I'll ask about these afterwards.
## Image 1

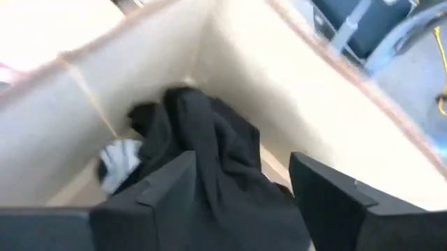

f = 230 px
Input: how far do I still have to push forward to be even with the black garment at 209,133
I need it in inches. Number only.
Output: 2.2
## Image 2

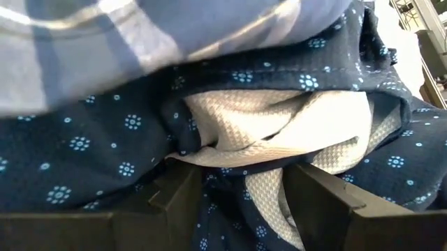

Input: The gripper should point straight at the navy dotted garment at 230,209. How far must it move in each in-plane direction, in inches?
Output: 0.2 left and 0.7 down
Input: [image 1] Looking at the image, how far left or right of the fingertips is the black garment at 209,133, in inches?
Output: 0.7 left
